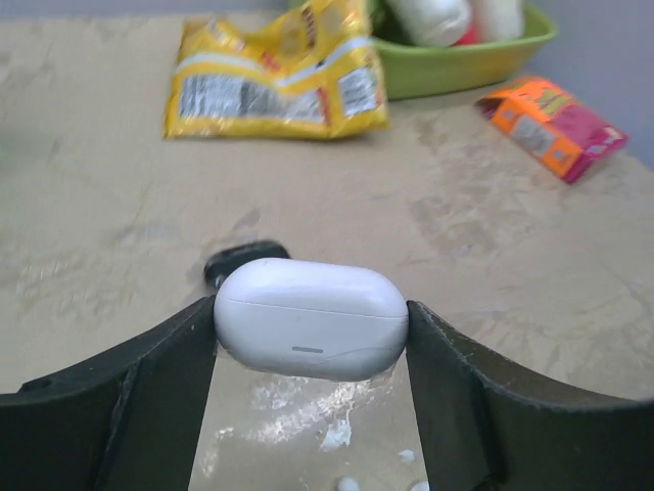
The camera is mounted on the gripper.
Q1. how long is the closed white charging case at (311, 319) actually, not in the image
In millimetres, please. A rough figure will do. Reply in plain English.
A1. I'd put the closed white charging case at (311, 319) at 64 millimeters.

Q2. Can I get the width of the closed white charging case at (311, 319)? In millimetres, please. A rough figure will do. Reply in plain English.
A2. 38 millimeters wide.

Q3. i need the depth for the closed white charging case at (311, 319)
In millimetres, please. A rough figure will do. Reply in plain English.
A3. About 126 millimeters.

